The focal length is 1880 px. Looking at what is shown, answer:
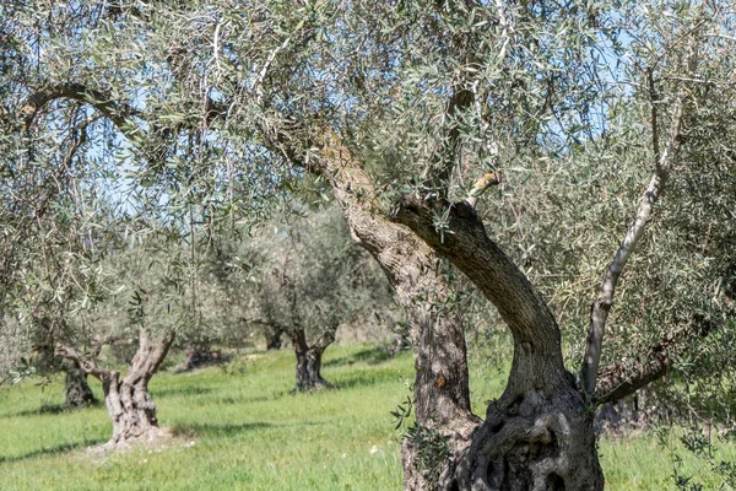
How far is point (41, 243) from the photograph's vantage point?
12769 millimetres

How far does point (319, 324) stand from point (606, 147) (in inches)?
1926

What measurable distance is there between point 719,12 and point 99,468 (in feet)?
73.4

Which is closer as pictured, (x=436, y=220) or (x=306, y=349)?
(x=436, y=220)

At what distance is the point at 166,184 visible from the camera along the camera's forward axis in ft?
35.0

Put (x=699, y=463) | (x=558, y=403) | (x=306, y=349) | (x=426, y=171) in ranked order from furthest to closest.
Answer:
(x=306, y=349) > (x=699, y=463) > (x=558, y=403) > (x=426, y=171)

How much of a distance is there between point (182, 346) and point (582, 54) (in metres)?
65.1

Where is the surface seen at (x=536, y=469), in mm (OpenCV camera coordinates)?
(1034, 1373, 11507)

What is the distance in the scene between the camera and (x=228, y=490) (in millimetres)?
24106

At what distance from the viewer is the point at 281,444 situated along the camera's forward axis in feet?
117

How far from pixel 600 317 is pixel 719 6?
2.12m

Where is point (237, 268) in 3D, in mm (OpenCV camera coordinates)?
(-728, 126, 10452)

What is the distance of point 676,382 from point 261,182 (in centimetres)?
676

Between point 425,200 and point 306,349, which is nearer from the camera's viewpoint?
point 425,200

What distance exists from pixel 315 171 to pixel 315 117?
0.36 meters

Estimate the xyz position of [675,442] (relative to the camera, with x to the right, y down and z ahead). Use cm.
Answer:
(380, 244, 2321)

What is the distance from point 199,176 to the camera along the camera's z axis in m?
9.95

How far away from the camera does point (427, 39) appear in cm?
1083

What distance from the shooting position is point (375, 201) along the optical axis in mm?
11761

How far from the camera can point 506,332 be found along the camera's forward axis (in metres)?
20.5

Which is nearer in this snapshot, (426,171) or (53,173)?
(426,171)

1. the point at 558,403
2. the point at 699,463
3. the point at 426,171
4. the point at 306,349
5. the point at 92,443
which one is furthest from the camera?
the point at 306,349

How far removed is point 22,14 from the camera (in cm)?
1183
